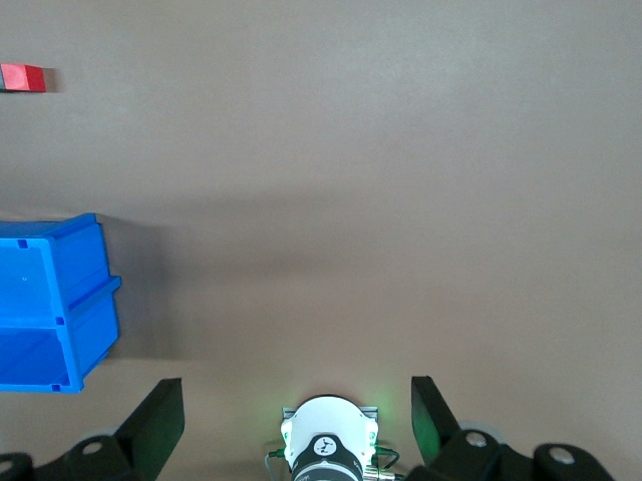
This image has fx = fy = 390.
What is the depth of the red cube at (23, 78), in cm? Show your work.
Physical size ≈ 3.8 cm
Edge pixels: (23, 65), (23, 92)
Size in the image = 92 − 65 = 27 px
Depth = focal length × physical size / size in the image = 390 × 3.8 / 27 = 54.9 cm
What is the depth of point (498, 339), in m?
0.691
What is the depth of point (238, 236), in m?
0.660
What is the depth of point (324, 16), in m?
0.553
